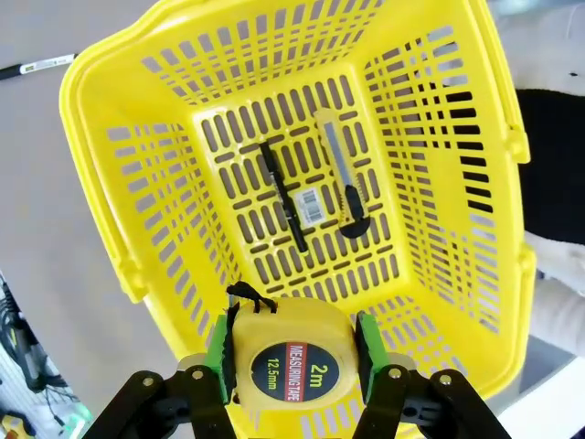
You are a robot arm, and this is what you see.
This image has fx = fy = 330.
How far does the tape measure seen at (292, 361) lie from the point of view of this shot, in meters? about 0.122 meters
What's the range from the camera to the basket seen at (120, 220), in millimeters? about 166 millimeters
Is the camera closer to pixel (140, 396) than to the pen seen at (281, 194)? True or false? true
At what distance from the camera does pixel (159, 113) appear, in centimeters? about 25.0 centimeters
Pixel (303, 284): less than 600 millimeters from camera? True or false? true
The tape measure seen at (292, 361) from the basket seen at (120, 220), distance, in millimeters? about 119 millimeters
